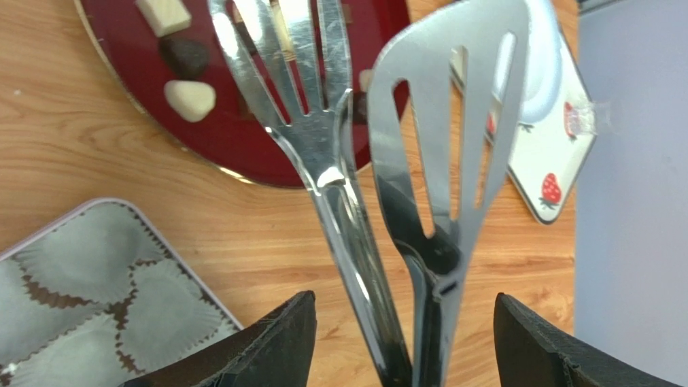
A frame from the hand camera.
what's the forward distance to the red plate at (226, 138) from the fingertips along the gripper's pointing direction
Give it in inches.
8.7 inches
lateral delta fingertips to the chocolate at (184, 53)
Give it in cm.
16.6 centimetres to the left
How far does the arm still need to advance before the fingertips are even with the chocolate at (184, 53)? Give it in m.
0.237 metres
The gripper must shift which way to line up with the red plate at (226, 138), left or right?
Left
